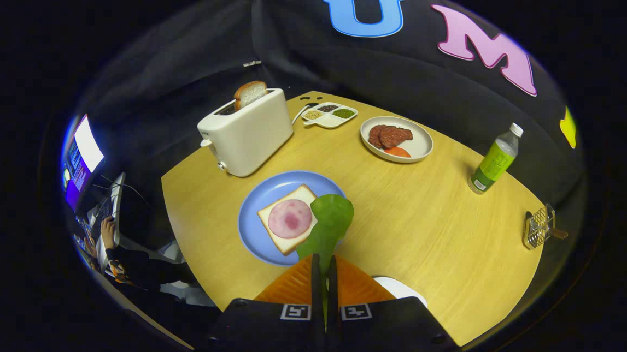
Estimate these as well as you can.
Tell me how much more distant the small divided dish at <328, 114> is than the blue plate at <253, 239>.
0.262 m

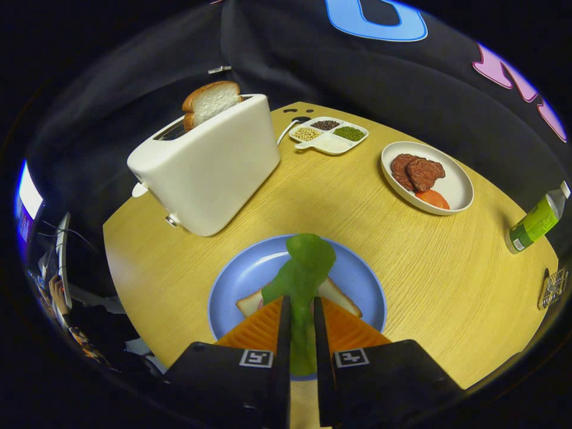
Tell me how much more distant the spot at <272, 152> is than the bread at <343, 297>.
0.129 m

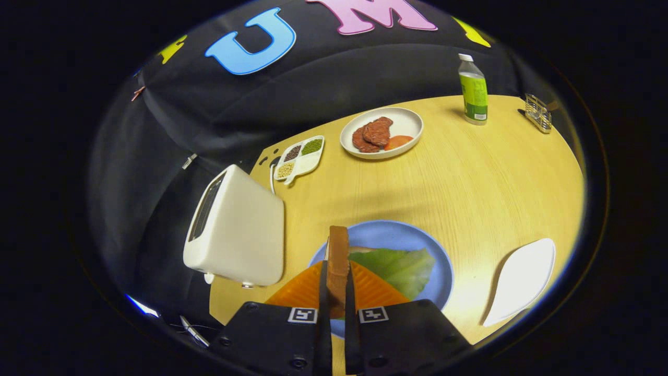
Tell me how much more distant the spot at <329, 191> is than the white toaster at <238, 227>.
0.133 m

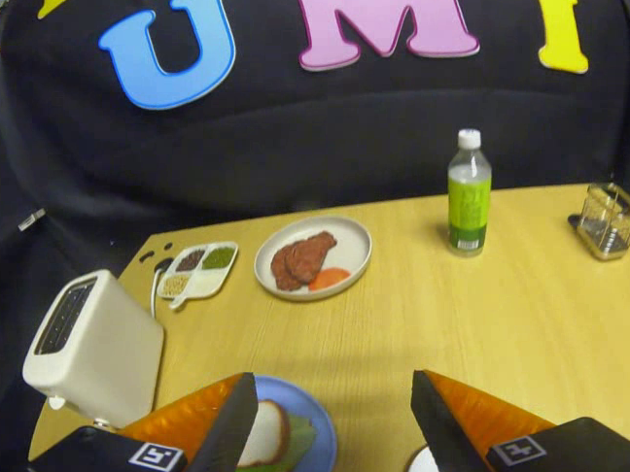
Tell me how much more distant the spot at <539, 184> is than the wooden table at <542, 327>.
0.297 m

